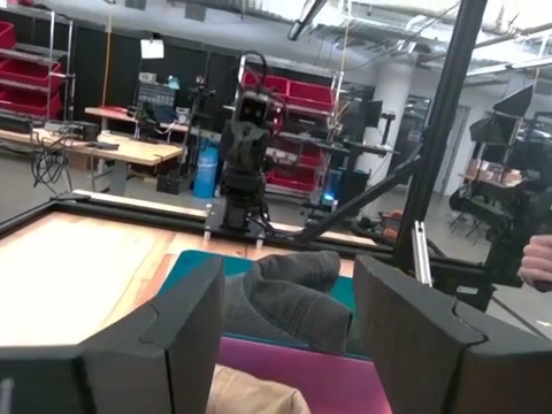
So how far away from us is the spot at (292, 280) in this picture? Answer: It's roughly 43.2cm from the lens.
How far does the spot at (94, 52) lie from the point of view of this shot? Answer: The spot at (94, 52) sits about 407.6cm away.
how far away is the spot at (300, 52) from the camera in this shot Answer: About 471.3cm.
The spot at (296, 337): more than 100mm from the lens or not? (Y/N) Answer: Y
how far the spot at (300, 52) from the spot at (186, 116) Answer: 179.8cm
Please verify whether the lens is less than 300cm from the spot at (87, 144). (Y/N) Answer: Y
